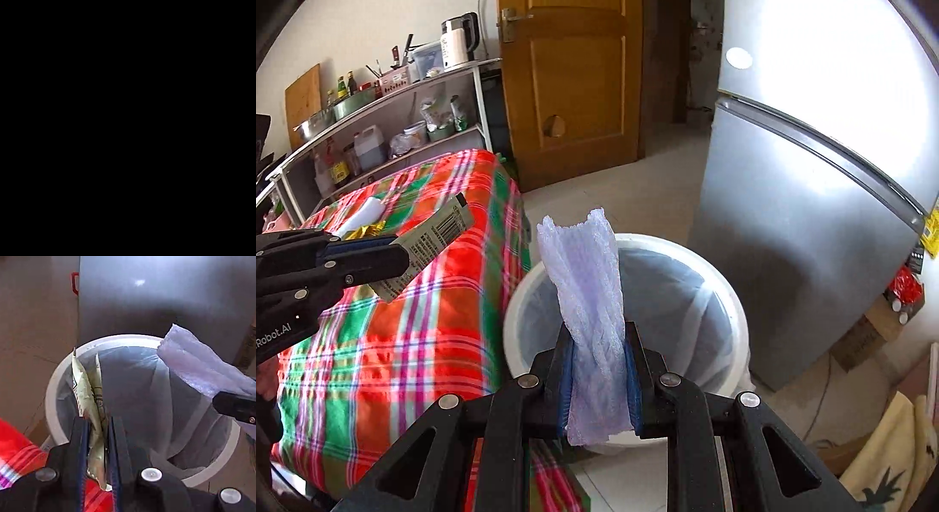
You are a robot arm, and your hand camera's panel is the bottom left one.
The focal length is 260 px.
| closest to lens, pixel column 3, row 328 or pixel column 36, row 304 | Pixel column 3, row 328 |
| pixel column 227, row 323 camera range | 0.62 meters |
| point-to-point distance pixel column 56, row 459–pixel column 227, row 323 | 0.63 meters |
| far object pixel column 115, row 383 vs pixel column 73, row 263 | Pixel column 73, row 263 |
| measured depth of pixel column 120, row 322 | 0.70 meters |
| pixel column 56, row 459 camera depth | 0.09 meters |
